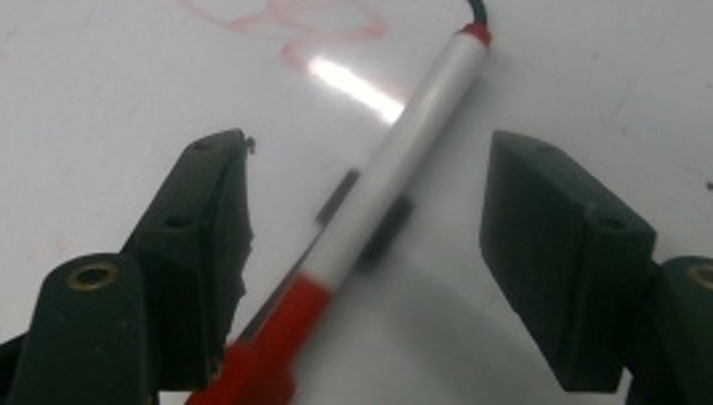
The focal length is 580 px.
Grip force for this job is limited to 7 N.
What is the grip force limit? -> The grip force limit is 7 N.
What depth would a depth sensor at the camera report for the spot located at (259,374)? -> about 13.3 centimeters
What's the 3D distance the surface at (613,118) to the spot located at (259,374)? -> about 10.6 centimeters
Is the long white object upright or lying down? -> Lying down
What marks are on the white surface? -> There are faint red scribbled lines on it.
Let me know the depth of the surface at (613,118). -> about 14.8 centimeters
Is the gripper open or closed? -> The gripper is open.
